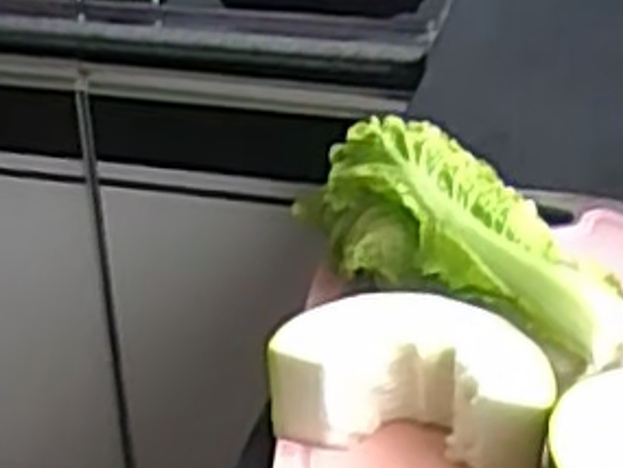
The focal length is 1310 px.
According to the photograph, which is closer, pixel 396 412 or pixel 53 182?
pixel 396 412

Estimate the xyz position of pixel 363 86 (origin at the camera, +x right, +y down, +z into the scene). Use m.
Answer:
(0.053, -0.147, 1.305)

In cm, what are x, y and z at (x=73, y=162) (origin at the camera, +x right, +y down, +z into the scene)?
(-26.1, -7.8, 144.9)

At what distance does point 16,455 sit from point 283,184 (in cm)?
59.0

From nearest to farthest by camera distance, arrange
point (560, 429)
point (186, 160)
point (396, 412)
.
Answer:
point (560, 429), point (396, 412), point (186, 160)

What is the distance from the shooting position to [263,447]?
0.743 meters

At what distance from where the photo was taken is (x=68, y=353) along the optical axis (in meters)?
1.625

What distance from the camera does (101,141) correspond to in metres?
1.429

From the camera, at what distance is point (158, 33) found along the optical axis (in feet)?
4.298

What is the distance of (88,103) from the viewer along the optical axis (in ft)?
4.595

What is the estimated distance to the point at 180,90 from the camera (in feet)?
4.430

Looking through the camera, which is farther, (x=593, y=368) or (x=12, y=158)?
(x=12, y=158)

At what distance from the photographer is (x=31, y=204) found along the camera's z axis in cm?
151.3

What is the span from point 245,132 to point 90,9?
199 millimetres

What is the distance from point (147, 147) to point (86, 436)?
0.456 meters

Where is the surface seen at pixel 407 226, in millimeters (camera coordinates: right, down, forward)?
(59, -5, 800)

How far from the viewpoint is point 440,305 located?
736 mm

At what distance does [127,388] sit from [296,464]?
93.6cm

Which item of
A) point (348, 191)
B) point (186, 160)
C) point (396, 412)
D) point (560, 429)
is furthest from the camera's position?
point (186, 160)

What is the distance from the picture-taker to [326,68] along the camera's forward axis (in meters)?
1.306

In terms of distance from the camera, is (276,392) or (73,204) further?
(73,204)

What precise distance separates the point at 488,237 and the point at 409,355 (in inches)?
4.18

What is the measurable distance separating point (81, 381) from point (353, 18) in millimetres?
626
